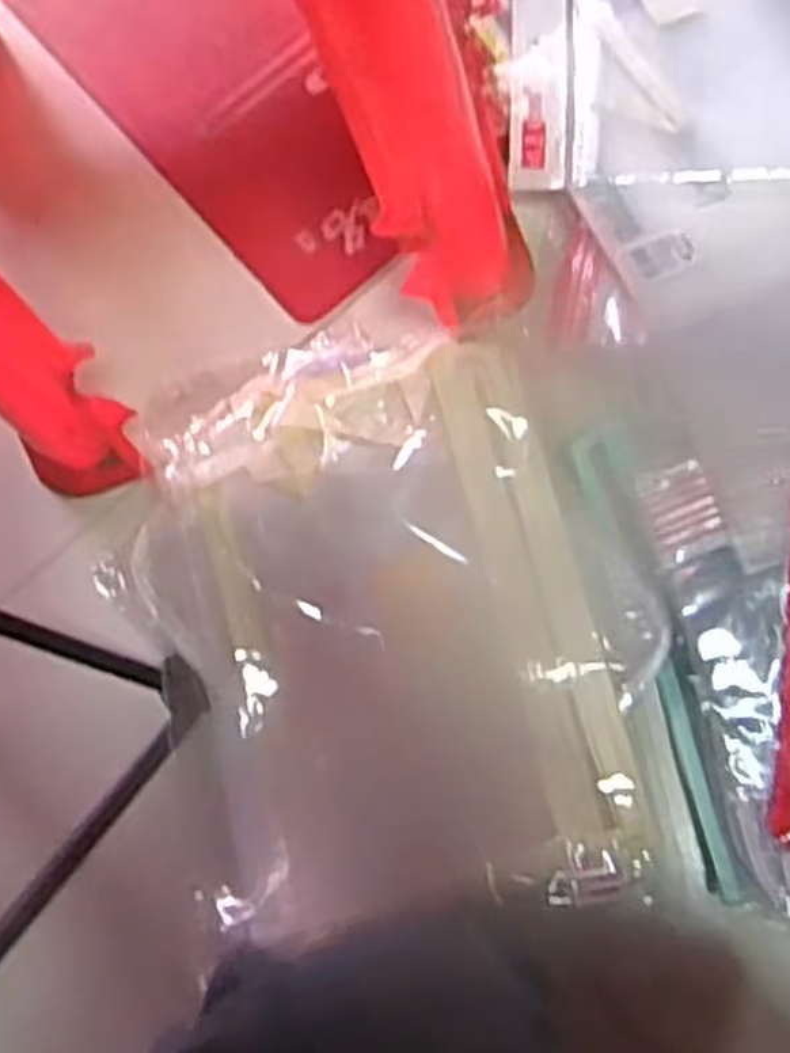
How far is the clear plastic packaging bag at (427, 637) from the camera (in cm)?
71.2
